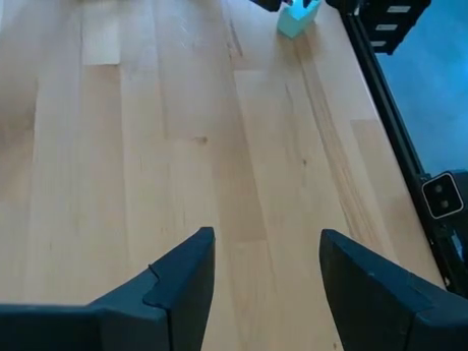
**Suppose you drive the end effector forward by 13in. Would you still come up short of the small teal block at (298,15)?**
Yes

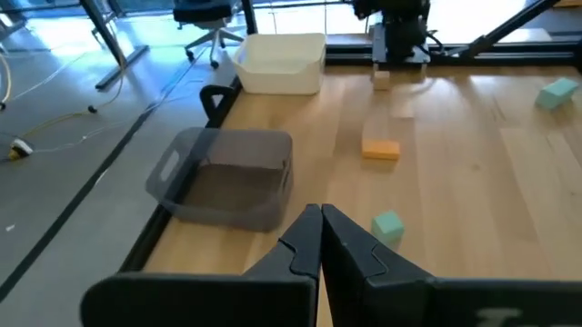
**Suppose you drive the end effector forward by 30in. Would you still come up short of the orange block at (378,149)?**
No

